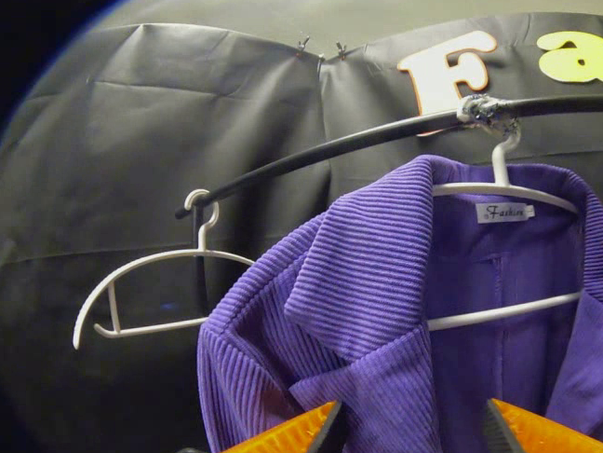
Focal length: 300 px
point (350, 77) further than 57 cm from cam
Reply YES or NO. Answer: YES
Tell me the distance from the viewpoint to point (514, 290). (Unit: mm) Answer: 169 mm
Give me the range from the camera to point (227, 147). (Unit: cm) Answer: 60.5 cm
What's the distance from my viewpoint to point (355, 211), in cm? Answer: 14.9 cm
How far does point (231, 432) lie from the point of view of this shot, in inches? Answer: 4.9 in
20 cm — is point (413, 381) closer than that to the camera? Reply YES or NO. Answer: YES
